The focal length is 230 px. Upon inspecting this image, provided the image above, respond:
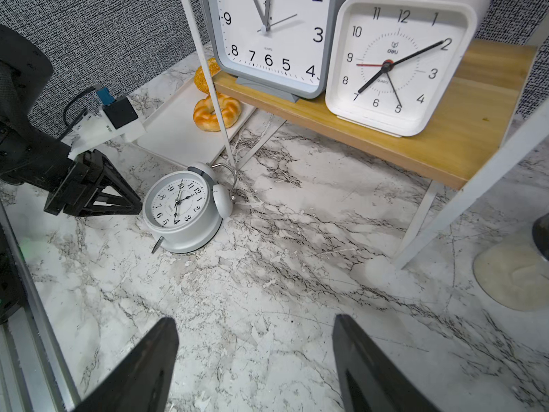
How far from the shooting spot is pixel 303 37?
20.9 centimetres

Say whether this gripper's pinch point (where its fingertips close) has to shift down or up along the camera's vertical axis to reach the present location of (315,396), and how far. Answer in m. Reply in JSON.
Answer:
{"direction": "down", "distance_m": 0.137}

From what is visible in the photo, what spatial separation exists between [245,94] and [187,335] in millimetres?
286

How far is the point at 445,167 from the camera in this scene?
189 mm

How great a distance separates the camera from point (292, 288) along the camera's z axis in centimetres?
31.0

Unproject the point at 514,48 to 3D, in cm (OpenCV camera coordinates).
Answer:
(25.1, -15.4, 26.1)

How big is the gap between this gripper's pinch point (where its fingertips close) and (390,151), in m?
0.176

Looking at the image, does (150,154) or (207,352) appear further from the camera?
(150,154)

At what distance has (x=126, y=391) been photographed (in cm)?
5.9

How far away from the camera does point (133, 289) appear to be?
319mm

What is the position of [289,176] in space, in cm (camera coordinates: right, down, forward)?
(2.5, -4.9, 40.8)

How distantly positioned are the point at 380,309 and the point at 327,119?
0.217 m

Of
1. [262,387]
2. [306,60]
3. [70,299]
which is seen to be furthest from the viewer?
[70,299]

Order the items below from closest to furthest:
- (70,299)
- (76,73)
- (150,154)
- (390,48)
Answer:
(390,48), (70,299), (150,154), (76,73)

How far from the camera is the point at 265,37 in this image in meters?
0.230

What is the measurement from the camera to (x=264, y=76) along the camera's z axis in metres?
0.254

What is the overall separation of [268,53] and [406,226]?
0.282 meters

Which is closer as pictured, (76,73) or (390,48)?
(390,48)

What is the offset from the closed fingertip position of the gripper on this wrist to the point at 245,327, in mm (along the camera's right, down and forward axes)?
(-29, 92, 192)

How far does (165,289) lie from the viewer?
31.8cm

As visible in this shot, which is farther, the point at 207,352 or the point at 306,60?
the point at 207,352

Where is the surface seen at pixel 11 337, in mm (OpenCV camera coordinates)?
(-364, 170, 292)

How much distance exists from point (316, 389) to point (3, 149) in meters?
0.390

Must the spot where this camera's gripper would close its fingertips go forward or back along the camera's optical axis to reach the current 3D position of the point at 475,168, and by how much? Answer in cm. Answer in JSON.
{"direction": "forward", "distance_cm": 9.0}

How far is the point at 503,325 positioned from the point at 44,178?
1.738ft

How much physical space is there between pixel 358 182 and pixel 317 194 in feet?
0.229

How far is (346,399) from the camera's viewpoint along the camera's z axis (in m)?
0.088
